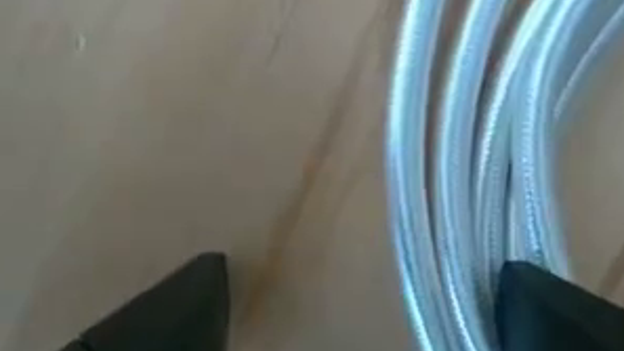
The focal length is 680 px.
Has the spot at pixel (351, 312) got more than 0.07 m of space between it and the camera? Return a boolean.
true
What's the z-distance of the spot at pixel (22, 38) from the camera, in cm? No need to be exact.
11 cm
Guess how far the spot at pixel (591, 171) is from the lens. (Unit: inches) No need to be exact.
5 in
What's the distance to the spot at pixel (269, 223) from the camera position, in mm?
119 mm
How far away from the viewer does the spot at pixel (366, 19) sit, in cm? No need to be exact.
12 cm
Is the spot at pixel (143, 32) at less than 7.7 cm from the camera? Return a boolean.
false
